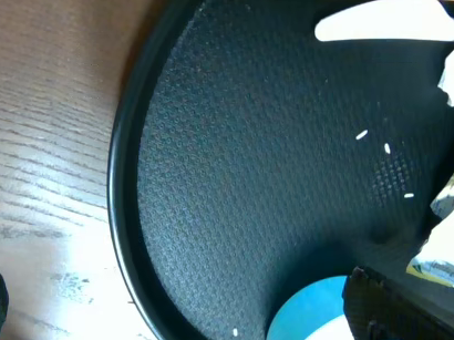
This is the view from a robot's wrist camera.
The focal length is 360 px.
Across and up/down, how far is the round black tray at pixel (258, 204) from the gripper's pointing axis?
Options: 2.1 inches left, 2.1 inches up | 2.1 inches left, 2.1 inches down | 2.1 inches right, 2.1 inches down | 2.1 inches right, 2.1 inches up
2.1 inches right, 2.1 inches down

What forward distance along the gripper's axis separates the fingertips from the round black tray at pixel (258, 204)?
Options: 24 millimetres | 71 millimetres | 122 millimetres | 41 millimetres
122 millimetres

